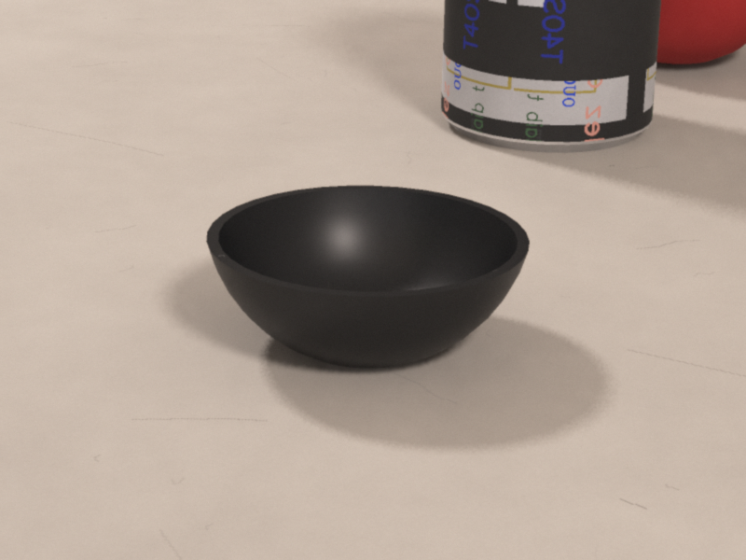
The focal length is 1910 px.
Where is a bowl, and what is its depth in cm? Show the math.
Position in the image: (367, 259)
Endpoints: (220, 277), (517, 277)
Apparent size = 517 - 220 = 297 px
Physical size: about 7.2 cm
Distance from the camera = focal length * physical size / apparent size = 1910 * 7.2 / 297 = 46.3 cm
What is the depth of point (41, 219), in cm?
57.1
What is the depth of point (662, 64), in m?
0.754
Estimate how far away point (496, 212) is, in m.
0.500
